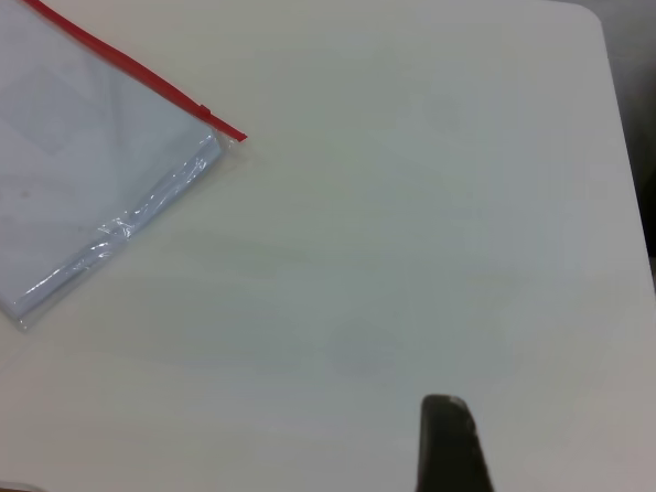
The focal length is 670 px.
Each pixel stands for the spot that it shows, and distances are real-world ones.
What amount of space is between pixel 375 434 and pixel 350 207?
19.3 cm

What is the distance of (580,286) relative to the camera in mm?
547

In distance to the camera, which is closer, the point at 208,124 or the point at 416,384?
the point at 416,384

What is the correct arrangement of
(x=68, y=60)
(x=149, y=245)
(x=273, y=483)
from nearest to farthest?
(x=273, y=483) < (x=149, y=245) < (x=68, y=60)

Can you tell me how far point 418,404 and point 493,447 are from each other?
0.191ft

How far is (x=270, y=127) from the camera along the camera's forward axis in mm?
609

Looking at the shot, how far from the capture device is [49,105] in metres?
0.599

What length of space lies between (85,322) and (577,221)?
1.343ft

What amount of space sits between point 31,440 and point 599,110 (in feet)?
1.853

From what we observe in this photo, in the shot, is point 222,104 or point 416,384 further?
point 222,104

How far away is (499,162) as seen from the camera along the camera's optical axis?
1.998 ft

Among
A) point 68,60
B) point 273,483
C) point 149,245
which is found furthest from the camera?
point 68,60

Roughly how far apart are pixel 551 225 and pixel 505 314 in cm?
10.1

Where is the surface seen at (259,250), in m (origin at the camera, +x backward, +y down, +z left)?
(-0.539, 0.004, 0.055)

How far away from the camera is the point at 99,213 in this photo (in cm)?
54.5

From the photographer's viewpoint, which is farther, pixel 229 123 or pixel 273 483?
pixel 229 123

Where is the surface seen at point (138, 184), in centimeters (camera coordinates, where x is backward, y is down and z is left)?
(-56.2, -5.1, 15.9)

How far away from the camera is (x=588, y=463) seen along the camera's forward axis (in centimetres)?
47.0

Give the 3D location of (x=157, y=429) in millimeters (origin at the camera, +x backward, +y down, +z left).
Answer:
(-457, 126, 117)

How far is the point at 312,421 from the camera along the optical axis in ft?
1.537

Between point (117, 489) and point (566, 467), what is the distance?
30.3 centimetres

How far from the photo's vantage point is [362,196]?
1.889ft

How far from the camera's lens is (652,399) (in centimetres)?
50.0
